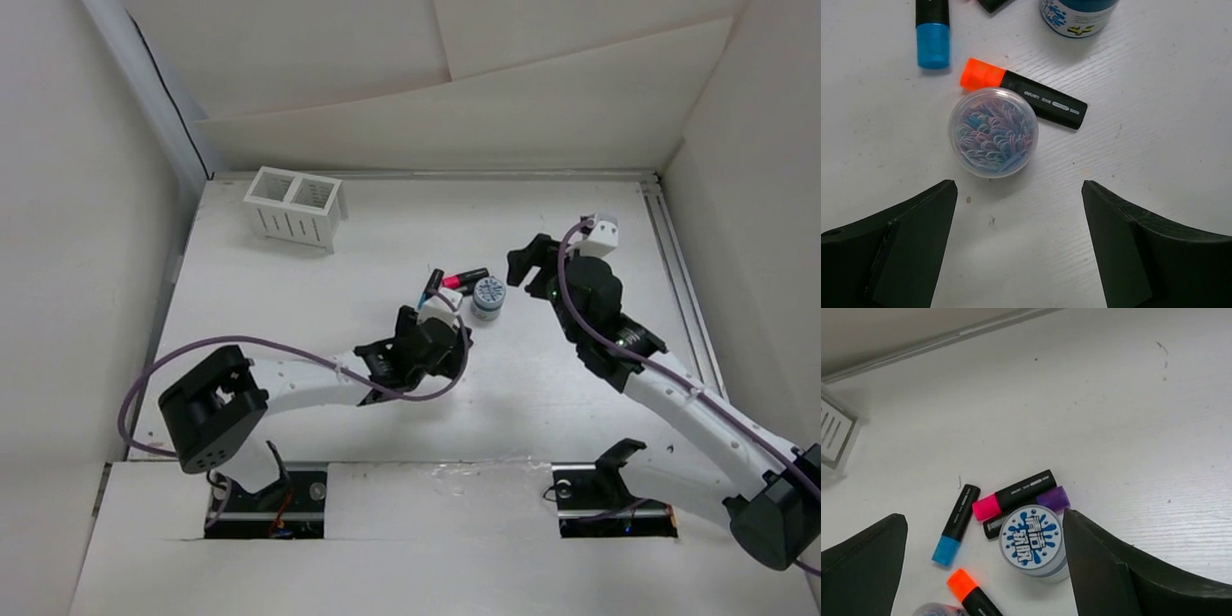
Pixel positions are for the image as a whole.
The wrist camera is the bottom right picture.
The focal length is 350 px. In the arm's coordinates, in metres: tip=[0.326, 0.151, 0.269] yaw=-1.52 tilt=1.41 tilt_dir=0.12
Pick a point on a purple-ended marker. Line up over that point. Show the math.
Purple-ended marker: pixel (1053, 499)
Spot straight below the gripper: (1095, 606)
Gap right in the image ≈ -0.026 m
Gap up in the image ≈ 0.112 m
Image right, in the arm's axes = (cos(yaw), sin(yaw)) = (cos(-1.52), sin(-1.52)) = (0.051, -0.999)
Image up, in the arm's axes = (-sin(yaw), cos(yaw)) = (0.999, 0.051)
Move = gap right × image right + gap up × image up = -0.026 × (0.051, -0.999) + 0.112 × (0.999, 0.051) = (0.111, 0.032) m
Target = tip + move = (0.326, 0.151) + (0.111, 0.032) = (0.437, 0.183) m
Length of the move = √(0.111² + 0.032²) = 0.116 m
Already lined up (within 0.02 m)? 0.116 ≥ 0.02, so no
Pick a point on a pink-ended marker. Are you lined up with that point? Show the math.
Pink-ended marker: pixel (1013, 494)
Spot straight below the gripper: (1095, 606)
Gap right in the image ≈ -0.073 m
Gap up in the image ≈ 0.128 m
Image right, in the arm's axes = (cos(yaw), sin(yaw)) = (cos(-1.52), sin(-1.52)) = (0.051, -0.999)
Image up, in the arm's axes = (-sin(yaw), cos(yaw)) = (0.999, 0.051)
Move = gap right × image right + gap up × image up = -0.073 × (0.051, -0.999) + 0.128 × (0.999, 0.051) = (0.124, 0.079) m
Target = tip + move = (0.326, 0.151) + (0.124, 0.079) = (0.450, 0.230) m
Length of the move = √(0.124² + 0.079²) = 0.147 m
Lined up (within 0.02 m)? 0.147 ≥ 0.02, so no
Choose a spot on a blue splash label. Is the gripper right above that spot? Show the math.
Blue splash label: pixel (1032, 539)
Spot straight below the gripper: (1095, 606)
Gap right in the image ≈ -0.036 m
Gap up in the image ≈ 0.052 m
Image right, in the arm's axes = (cos(yaw), sin(yaw)) = (cos(-1.52), sin(-1.52)) = (0.051, -0.999)
Image up, in the arm's axes = (-sin(yaw), cos(yaw)) = (0.999, 0.051)
Move = gap right × image right + gap up × image up = -0.036 × (0.051, -0.999) + 0.052 × (0.999, 0.051) = (0.050, 0.039) m
Target = tip + move = (0.326, 0.151) + (0.050, 0.039) = (0.376, 0.190) m
Length of the move = √(0.050² + 0.039²) = 0.063 m
Lined up (within 0.02 m)? 0.063 ≥ 0.02, so no
